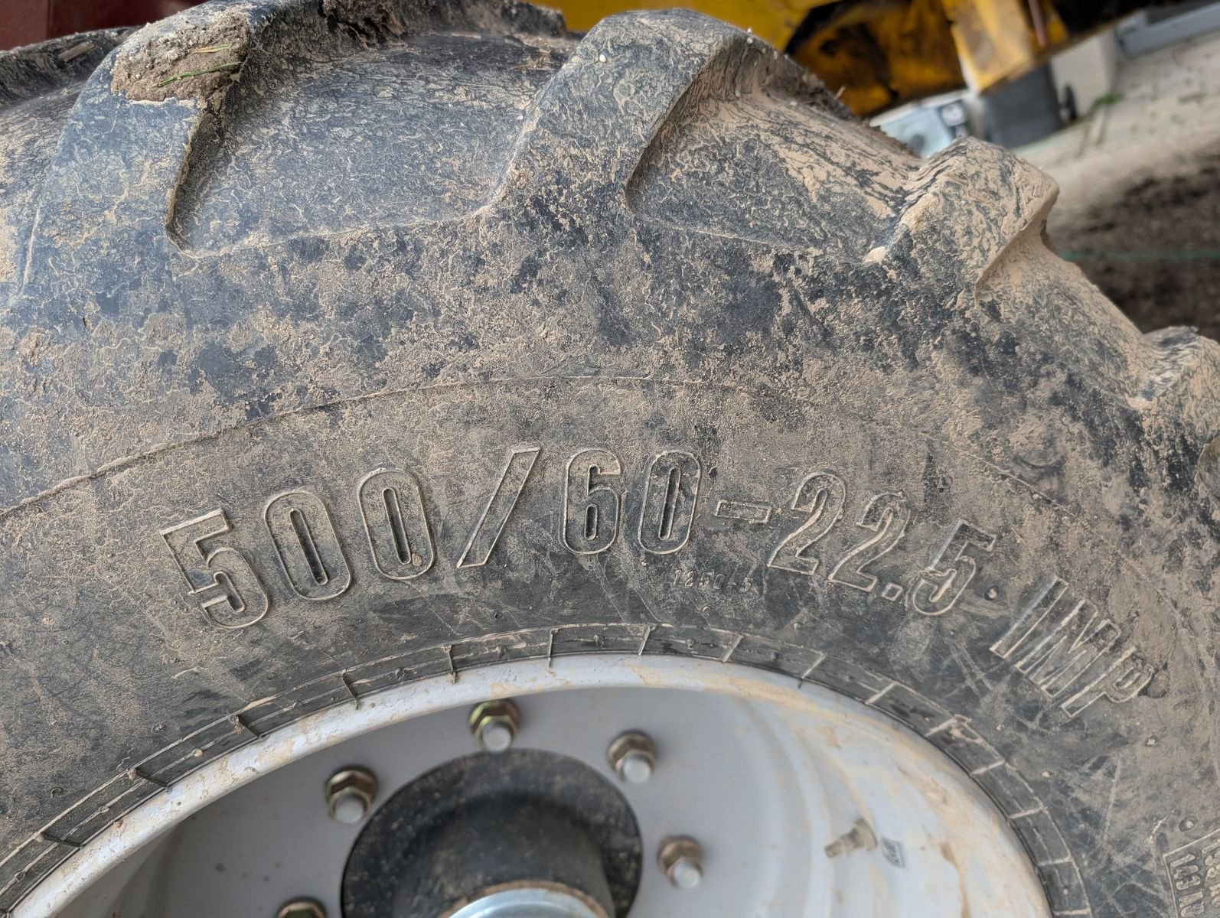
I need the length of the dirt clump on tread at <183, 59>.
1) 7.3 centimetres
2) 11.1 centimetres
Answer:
1) 7.3 centimetres
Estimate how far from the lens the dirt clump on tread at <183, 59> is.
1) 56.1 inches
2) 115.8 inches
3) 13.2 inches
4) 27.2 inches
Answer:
4) 27.2 inches
